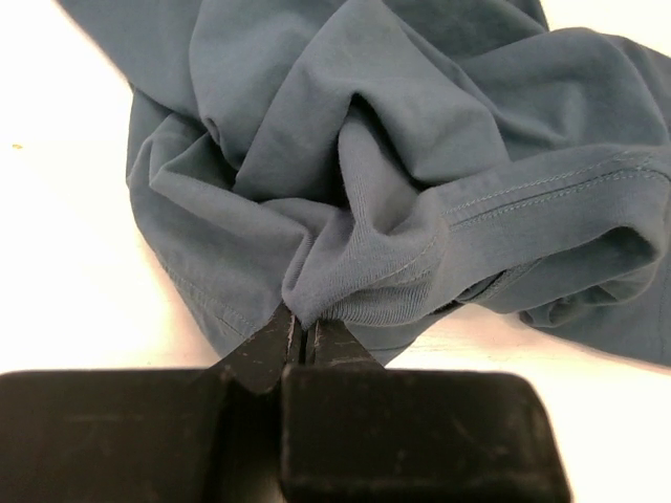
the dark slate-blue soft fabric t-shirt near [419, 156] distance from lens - 17.5cm
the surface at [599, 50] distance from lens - 20.5cm
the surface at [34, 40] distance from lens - 24.4cm
